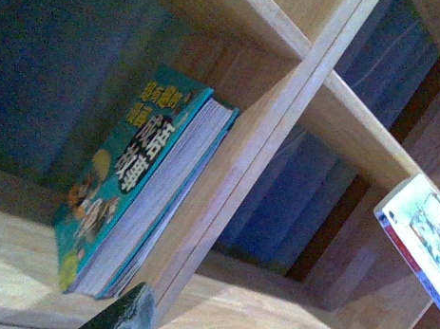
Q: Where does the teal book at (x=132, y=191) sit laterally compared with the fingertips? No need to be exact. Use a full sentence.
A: The left/right displacement of the teal book at (x=132, y=191) relative to the tool tip is 14 cm left.
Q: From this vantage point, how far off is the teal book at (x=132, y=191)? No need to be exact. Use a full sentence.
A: From where the picture was taken, the teal book at (x=132, y=191) is about 37 cm away.
